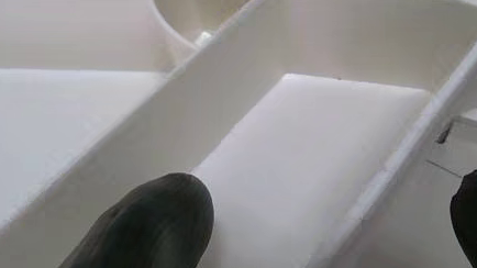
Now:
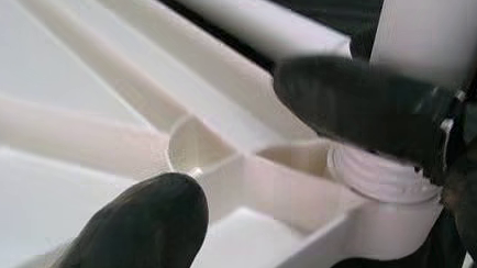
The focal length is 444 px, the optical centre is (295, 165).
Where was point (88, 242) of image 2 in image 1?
on the gripper
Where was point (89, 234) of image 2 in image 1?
on the gripper
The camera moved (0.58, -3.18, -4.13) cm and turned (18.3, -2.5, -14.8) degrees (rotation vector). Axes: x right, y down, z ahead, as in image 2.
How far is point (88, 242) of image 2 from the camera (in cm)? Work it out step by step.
In image 1: it moves with the camera, so can't triangulate
Depth: about 6.7 cm
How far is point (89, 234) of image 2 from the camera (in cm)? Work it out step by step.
In image 1: it moves with the camera, so can't triangulate
Depth: about 6.9 cm
